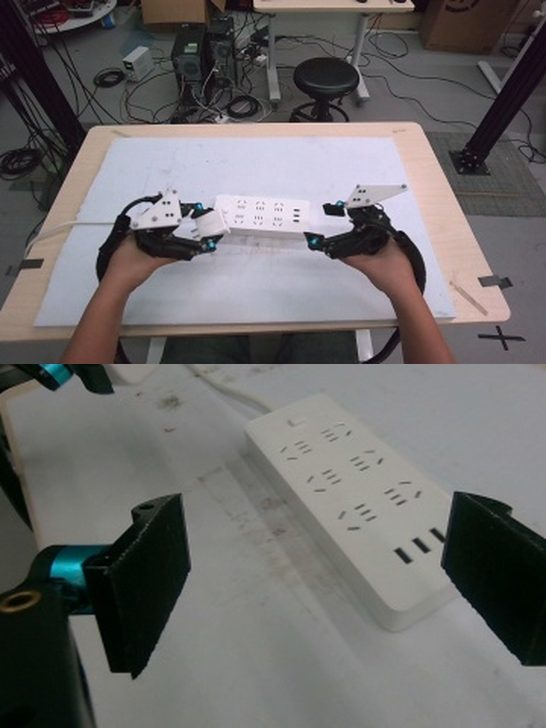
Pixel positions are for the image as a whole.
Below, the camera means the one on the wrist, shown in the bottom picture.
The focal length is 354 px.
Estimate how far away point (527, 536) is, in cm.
8.0
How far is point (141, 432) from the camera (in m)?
0.377
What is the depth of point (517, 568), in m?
0.081
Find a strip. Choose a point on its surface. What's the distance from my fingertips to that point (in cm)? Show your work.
Where the fingertips would meet: pixel (315, 553), depth ≈ 11.2 cm
Strip: pixel (358, 497), depth ≈ 24.6 cm
Ahead = object depth - fingertip depth = 24.6 - 11.2 = 13.4 cm
Right of the fingertips ≈ 4.1 cm
Down from the fingertips ≈ -3.2 cm
Total distance = √(ahead² + right² + down²) = √(13.4² + 4.1² + (-3.2)²) = 14.4 cm
